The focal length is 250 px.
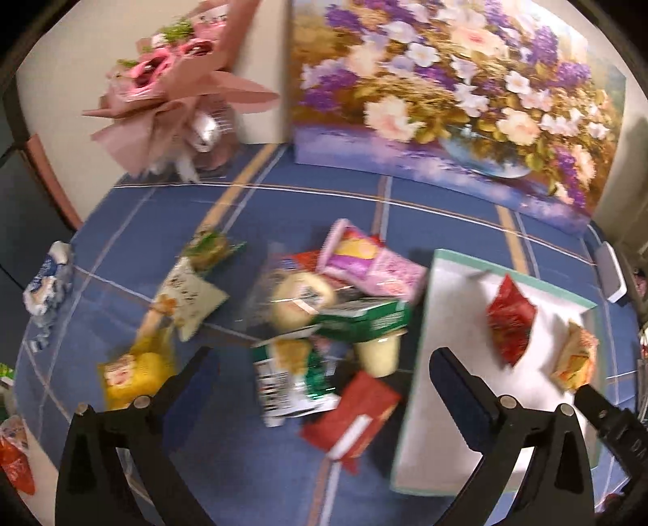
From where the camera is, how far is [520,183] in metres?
0.292

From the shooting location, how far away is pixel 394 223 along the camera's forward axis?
1.012 feet

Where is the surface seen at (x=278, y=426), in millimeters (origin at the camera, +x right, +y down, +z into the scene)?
(-38, 128, 183)

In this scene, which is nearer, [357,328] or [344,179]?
[357,328]

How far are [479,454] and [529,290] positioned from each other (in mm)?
201

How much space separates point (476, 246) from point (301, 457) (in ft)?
1.039

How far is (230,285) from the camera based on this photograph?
0.263 meters

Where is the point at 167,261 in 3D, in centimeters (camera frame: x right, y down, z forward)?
(-20.9, -2.1, 28.7)

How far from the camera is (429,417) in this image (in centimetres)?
17.8

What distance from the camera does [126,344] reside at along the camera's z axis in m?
0.221

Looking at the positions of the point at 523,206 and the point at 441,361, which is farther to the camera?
the point at 523,206

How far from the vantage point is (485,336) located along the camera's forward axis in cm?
21.5

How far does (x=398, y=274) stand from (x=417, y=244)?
3.55 inches

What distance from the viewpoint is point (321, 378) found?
0.174 meters

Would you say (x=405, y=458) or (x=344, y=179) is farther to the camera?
(x=344, y=179)

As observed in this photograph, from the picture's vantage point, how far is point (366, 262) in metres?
0.220

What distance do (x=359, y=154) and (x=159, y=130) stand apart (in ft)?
1.021

